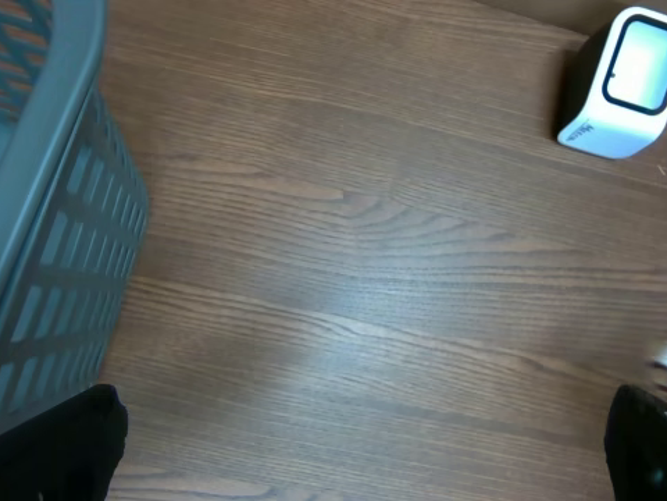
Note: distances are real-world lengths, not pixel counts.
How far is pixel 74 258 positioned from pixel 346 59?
34.1 centimetres

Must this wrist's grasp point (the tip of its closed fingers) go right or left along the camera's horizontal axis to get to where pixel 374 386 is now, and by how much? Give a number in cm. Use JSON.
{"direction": "right", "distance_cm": 3.8}

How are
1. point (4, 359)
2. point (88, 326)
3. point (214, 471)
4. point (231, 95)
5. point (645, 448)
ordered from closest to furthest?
point (645, 448) → point (4, 359) → point (88, 326) → point (214, 471) → point (231, 95)

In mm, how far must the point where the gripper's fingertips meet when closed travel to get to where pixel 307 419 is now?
351

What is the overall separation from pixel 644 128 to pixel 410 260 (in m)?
0.267

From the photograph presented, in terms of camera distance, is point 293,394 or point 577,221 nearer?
point 293,394

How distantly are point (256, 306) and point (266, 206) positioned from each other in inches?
3.84

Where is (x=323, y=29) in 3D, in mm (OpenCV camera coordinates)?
(-11, -234, 479)

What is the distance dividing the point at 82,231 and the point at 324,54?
31.9 cm

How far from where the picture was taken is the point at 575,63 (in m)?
0.493

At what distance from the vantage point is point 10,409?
0.744 feet

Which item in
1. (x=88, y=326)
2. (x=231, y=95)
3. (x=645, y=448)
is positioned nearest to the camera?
(x=645, y=448)

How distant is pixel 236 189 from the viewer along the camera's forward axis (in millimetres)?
444

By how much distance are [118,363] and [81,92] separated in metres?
0.309

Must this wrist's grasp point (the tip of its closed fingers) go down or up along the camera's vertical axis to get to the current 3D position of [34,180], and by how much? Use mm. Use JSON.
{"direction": "up", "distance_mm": 59}

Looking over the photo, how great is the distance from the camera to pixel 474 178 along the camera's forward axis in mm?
475

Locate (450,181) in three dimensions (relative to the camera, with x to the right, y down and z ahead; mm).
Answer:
(124, -72, 472)

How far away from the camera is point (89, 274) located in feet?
0.964

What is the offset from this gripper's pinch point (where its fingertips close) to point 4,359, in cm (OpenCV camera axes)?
(-15.1, 1.6, 11.2)

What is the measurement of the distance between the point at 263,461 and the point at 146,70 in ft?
1.287

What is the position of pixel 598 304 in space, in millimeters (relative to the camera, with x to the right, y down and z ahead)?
(283, 57, 472)

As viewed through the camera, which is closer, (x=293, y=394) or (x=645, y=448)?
(x=645, y=448)

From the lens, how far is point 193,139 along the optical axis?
446 millimetres

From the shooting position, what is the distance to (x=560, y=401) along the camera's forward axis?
17.83 inches

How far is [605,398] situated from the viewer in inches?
17.94

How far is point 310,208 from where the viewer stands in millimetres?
450

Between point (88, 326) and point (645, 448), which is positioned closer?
point (645, 448)
